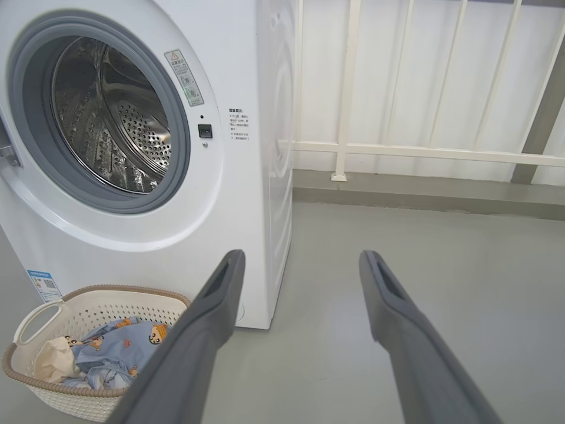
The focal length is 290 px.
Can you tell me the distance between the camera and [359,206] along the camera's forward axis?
1274 mm

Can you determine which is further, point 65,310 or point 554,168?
point 554,168

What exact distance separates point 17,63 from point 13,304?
2.068ft

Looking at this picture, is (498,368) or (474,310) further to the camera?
(474,310)

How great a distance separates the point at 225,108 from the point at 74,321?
1.762 ft

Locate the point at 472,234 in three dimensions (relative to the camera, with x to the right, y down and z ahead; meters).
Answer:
(0.706, 0.083, 1.061)

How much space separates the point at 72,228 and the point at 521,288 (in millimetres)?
1141

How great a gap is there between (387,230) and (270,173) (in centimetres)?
70.6

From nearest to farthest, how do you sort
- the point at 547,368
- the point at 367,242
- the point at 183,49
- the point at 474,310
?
1. the point at 183,49
2. the point at 547,368
3. the point at 474,310
4. the point at 367,242

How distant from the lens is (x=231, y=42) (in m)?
0.390

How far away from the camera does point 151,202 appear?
54.9cm

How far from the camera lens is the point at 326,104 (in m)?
1.244

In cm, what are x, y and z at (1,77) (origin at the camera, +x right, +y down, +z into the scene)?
(-46.8, -22.4, 47.3)

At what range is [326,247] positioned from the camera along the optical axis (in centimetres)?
99.4

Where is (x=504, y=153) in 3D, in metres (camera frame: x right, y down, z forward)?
(0.946, -0.250, 1.202)

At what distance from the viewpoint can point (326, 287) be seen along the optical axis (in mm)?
811

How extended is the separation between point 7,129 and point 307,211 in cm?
94.6

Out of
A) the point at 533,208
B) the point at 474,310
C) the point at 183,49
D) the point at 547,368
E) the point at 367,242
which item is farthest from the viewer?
the point at 533,208

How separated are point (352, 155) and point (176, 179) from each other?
1.065m

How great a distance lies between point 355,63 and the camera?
1127 mm

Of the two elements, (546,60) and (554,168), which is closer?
(546,60)

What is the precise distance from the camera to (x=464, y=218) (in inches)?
46.23

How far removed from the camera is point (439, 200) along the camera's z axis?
1.221m
